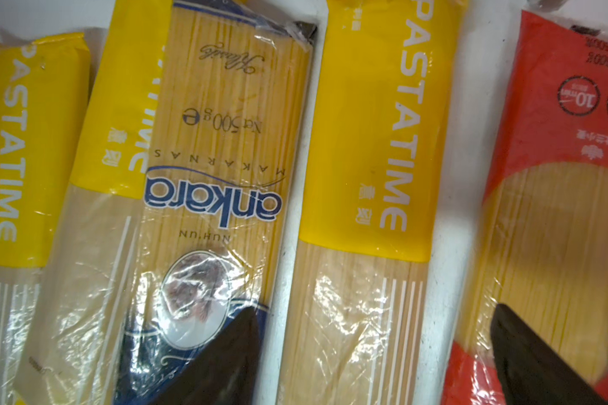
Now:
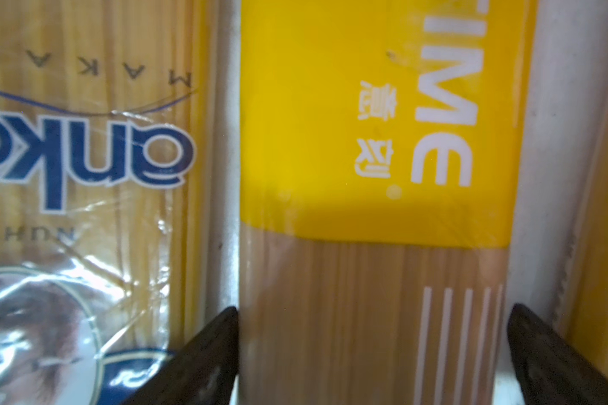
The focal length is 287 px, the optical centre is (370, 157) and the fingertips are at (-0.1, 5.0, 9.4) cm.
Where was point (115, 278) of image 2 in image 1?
[242, 261]
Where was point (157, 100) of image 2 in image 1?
[270, 181]
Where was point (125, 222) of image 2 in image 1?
[249, 235]
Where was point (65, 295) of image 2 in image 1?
[221, 267]
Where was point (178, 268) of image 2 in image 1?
[267, 260]
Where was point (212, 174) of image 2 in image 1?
[286, 216]
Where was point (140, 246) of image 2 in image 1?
[253, 247]
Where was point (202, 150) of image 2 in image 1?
[284, 204]
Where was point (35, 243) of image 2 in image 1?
[214, 241]
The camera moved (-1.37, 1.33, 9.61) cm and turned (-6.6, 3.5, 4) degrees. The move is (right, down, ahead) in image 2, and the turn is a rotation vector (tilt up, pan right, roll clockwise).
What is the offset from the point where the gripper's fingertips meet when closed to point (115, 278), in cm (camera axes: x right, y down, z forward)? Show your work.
In image 1: (242, 261)
Lens distortion: small
Without the rotation = (242, 261) rotated by (6.6, -3.5, -4) degrees = (232, 236)
Parallax in x = 232 - 115 = 117 px
Pixels from centre = 232 - 370 = -138 px
Depth = (focal length * move right - pixels from centre * move ahead) / parallax = (287 * (-1.37) - (-138) * 9.61) / 117 = (-393.19 - (-1326.18)) / 117 = 932.99 / 117 = 8.0 cm
Right of the camera ~ -7.1 cm
Down from the camera ~ 3.2 cm
From the fingertips = (right, down, depth) - fingertips = (-7.1, 3.2, 8.0) - (-0.1, 5.0, 9.4) = (-7.0, -1.8, -1.4) cm
Would closing now pinch that exact spot? no
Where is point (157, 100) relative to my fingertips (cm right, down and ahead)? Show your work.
In image 1: (270, 181)
Lens distortion: small
Without the rotation = (270, 181) rotated by (6.6, -3.5, -4) degrees = (251, 156)
Parallax in x = 251 - 157 = 94 px
Pixels from centre = 251 - 370 = -119 px
Depth = (focal length * move right - pixels from centre * move ahead) / parallax = (287 * (-1.37) - (-119) * 9.61) / 94 = (-393.19 - (-1143.59)) / 94 = 750.4 / 94 = 8.0 cm
Right of the camera = (x - centre x) * depth / focal length = (157 - 370) * 8.0 / 287 = -5.9 cm
Down from the camera = (y - centre y) * depth / focal length = (100 - 157) * 8.0 / 287 = -1.6 cm
From the fingertips = (right, down, depth) - fingertips = (-5.9, -1.6, 8.0) - (-0.1, 5.0, 9.4) = (-5.8, -6.6, -1.4) cm
Would closing now pinch that exact spot? no
